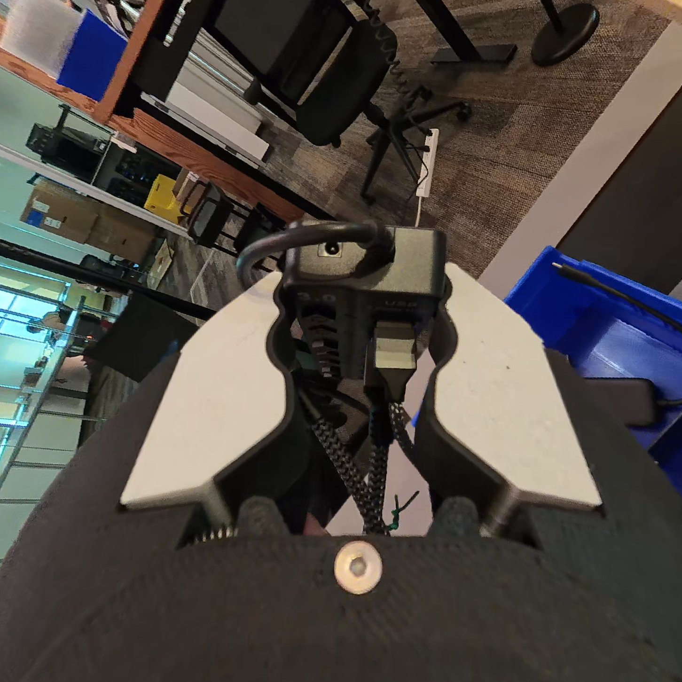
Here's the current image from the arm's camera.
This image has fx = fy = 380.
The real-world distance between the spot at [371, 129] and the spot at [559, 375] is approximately 2.55 metres.
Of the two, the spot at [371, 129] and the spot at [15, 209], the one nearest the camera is the spot at [371, 129].
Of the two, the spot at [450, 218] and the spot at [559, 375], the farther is the spot at [450, 218].
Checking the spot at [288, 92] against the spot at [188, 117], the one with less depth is the spot at [288, 92].
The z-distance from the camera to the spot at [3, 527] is 3.99 metres.
